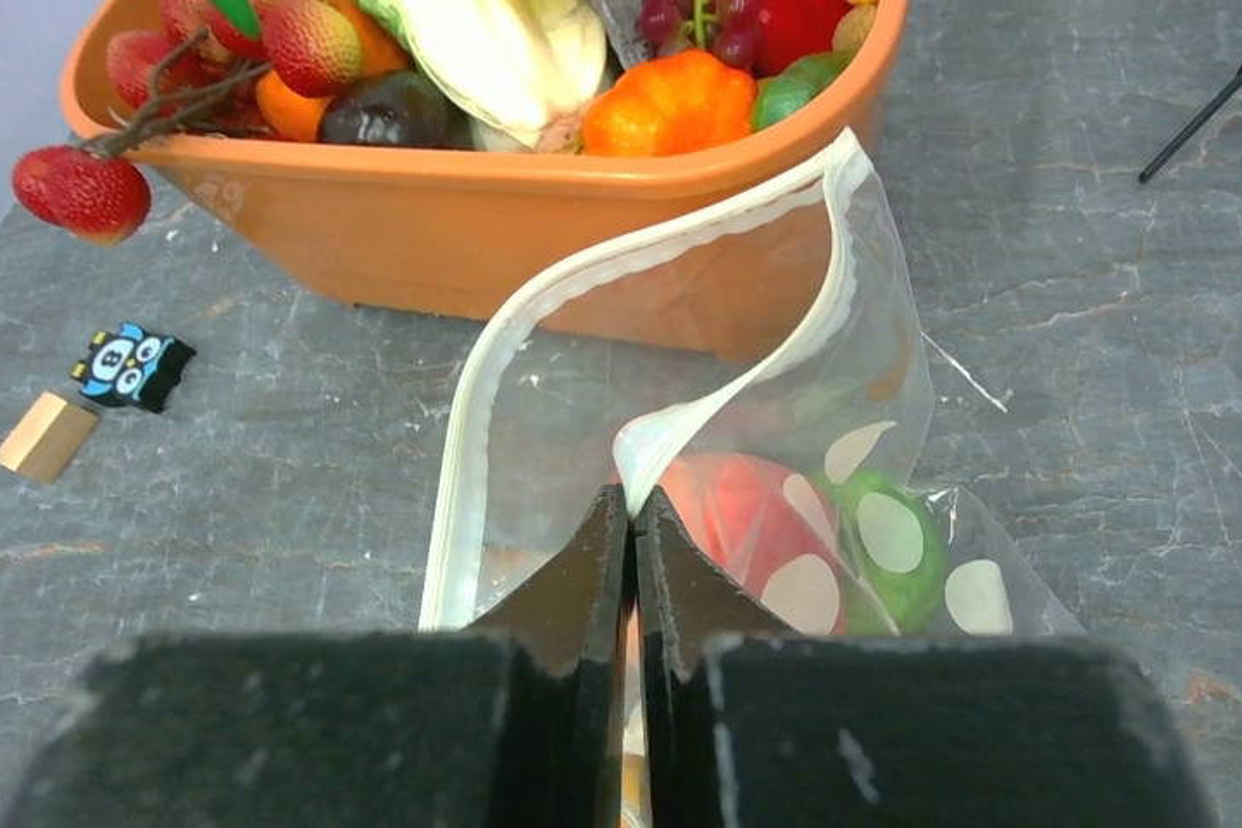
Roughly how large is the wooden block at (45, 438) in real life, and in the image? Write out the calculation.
Physical span ≈ 5.0 cm
Edges: (20, 473), (71, 404)
Span in pixels = sqrt((71 - 20)^2 + (473 - 404)^2) = 86 px
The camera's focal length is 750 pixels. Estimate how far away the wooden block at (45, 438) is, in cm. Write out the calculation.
Depth = focal length * physical span / span in pixels = 750 * 5.0 / 86 = 43.6 cm
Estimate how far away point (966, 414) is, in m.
0.353
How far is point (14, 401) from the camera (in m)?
0.506
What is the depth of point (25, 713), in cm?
39.9
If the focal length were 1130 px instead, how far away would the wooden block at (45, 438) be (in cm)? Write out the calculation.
Depth = focal length * physical span / span in pixels = 1130 * 5.0 / 86 = 65.7 cm
